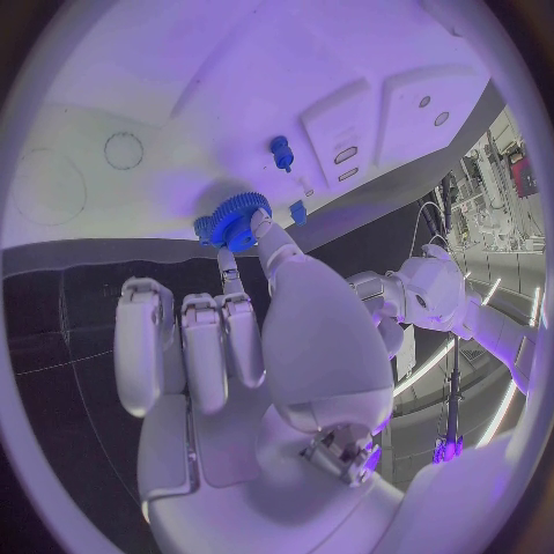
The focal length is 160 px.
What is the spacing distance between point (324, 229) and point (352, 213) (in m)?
0.084

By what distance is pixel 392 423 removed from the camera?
1.926 meters

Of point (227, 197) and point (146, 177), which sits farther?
point (227, 197)

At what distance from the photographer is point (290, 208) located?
204 millimetres

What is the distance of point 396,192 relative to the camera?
11.24 inches

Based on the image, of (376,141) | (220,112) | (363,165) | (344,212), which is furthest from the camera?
(344,212)

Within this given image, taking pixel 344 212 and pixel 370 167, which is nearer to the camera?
pixel 370 167

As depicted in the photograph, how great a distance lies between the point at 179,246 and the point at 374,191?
1.097 ft

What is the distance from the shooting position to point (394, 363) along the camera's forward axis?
0.907 meters

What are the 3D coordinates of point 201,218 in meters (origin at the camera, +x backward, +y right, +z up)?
(-0.144, -0.076, 0.048)

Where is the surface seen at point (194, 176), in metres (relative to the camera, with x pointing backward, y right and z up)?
(-0.096, -0.060, 0.059)

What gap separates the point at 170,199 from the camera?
4.05 inches

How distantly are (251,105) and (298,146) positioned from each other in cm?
5.3

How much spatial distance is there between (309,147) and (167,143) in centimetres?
10.5

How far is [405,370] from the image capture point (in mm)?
900

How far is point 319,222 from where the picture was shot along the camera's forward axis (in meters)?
0.329

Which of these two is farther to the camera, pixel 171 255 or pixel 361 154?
pixel 171 255

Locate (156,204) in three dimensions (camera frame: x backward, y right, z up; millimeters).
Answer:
(-98, -96, 47)

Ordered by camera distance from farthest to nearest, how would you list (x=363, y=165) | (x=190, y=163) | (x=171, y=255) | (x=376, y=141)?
(x=171, y=255)
(x=363, y=165)
(x=376, y=141)
(x=190, y=163)

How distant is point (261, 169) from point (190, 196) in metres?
0.063

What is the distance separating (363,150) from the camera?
0.400 feet

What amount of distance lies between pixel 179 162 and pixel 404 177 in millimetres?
342

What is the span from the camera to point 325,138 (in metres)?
0.098
